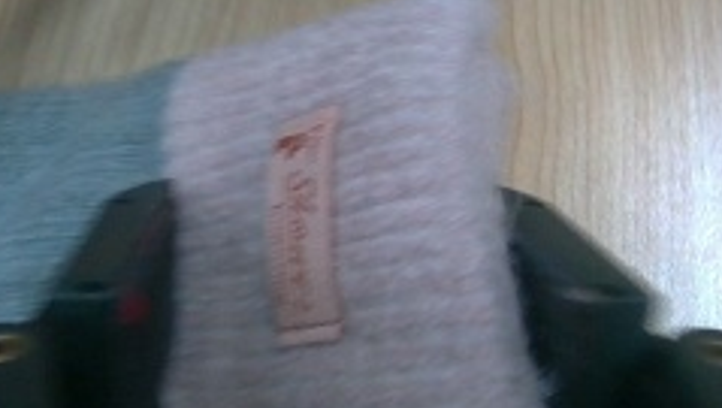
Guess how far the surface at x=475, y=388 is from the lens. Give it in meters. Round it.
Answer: 0.08m
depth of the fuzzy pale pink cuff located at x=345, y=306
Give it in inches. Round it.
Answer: 3in
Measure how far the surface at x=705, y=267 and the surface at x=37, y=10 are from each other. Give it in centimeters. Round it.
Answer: 17cm
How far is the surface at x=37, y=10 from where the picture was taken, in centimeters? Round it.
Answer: 17cm
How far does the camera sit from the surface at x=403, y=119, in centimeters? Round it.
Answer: 9cm
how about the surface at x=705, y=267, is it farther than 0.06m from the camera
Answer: Yes
